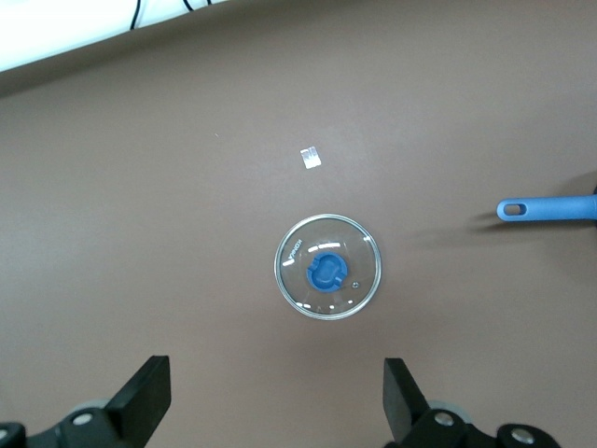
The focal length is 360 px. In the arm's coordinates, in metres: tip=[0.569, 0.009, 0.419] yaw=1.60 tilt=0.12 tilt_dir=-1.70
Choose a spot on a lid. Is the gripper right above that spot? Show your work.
Lid: at (327, 268)
Where the gripper would land: (325, 247)
Gap right in the image ~ 0.004 m
Gap up in the image ~ -0.027 m
Image right, in the arm's axes = (cos(yaw), sin(yaw)) = (cos(1.60), sin(1.60)) = (-0.029, 1.000)
Image up, in the arm's axes = (-sin(yaw), cos(yaw)) = (-1.000, -0.029)
Move = gap right * image right + gap up * image up = 0.004 * (-0.029, 1.000) + (-0.027) * (-1.000, -0.029) = (0.027, 0.005) m
Target = tip + move = (0.569, 0.009) + (0.027, 0.005) = (0.596, 0.014) m
Distance to move = sqrt(0.027**2 + 0.005**2) = 0.027 m
Lined up (within 0.02 m)? 0.027 >= 0.02, so no
